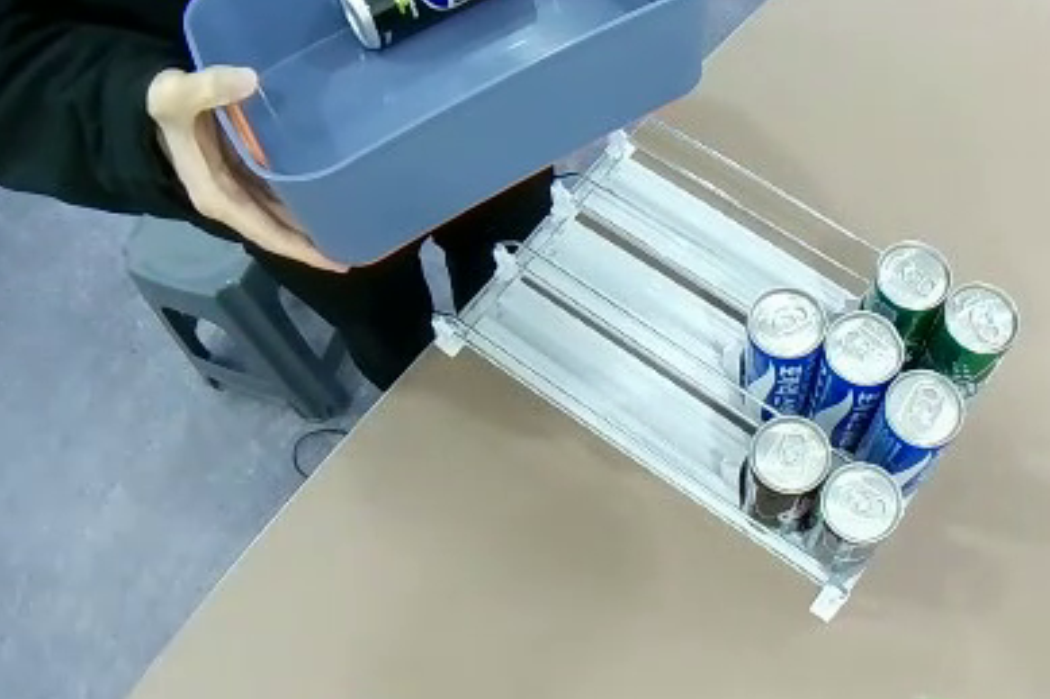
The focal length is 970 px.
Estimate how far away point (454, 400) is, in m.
0.760
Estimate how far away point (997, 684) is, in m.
0.666
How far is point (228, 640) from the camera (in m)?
0.704
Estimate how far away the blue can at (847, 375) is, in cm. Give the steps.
Physical size ≈ 4.4 cm
Endpoints: (823, 363), (883, 394)
Size in pixels = √((883 − 823)² + (394 − 363)²) = 68 px
Distance = focal length × physical size / size in pixels = 970 × 4.4 / 68 = 62.8 cm
